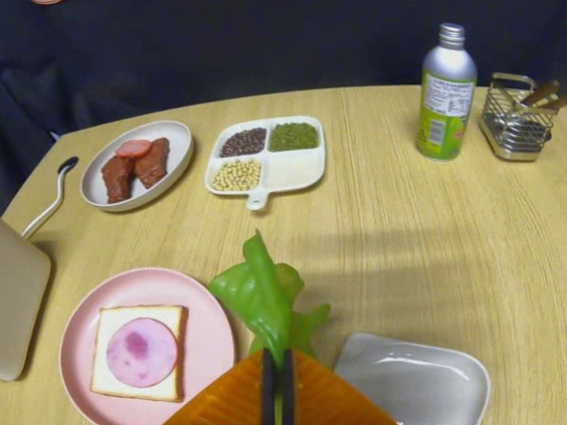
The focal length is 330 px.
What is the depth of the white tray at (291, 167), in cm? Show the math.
Real size ≈ 16.5 cm
Edges: (206, 170), (325, 157)
Size in the image = √((325 − 206)² + (170 − 157)²) = 120 px
Distance from the camera = focal length × real size / size in the image = 330 × 16.5 / 120 = 45.4 cm
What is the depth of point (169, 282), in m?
0.32
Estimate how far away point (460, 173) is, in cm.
36.6
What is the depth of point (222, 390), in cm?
10.3
